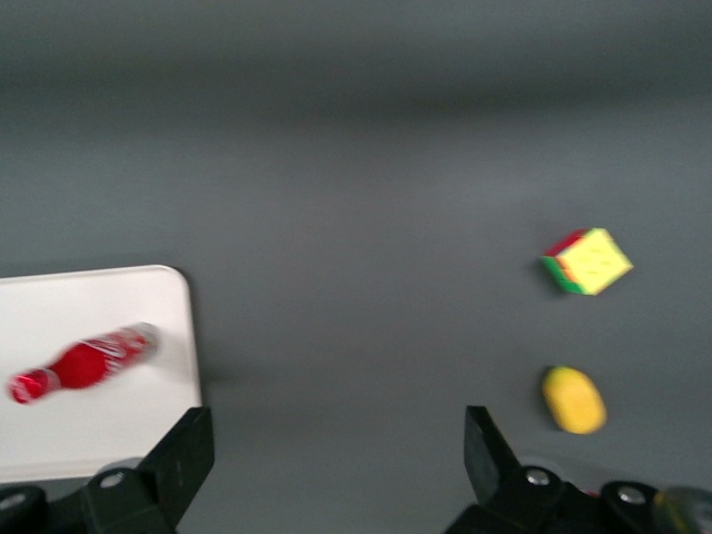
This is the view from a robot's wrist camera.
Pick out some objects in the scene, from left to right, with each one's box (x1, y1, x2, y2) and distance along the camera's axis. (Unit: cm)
- white tray: [0, 266, 200, 482]; 55.4 cm
- red soda bottle: [8, 323, 158, 404]; 41.7 cm
- colorful puzzle cube: [542, 228, 633, 295]; 49.0 cm
- yellow mango: [542, 366, 606, 434]; 49.0 cm

